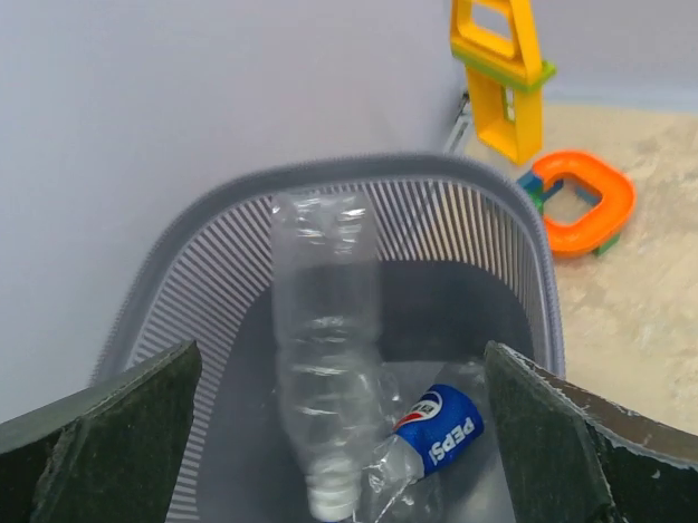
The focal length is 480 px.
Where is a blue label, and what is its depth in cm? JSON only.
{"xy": [441, 424], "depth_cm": 39.6}
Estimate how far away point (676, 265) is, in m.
0.494
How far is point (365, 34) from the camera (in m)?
0.523
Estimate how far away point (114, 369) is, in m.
0.278
